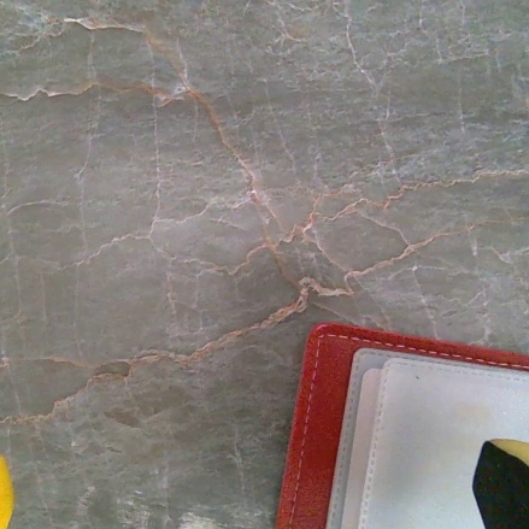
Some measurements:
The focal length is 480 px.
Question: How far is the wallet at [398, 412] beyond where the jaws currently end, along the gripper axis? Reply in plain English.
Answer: The axial distance from the jaws to the wallet at [398, 412] is 3.2 centimetres.

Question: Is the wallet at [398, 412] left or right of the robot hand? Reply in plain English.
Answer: In the photo, the wallet at [398, 412] is found to the right of the gripper.

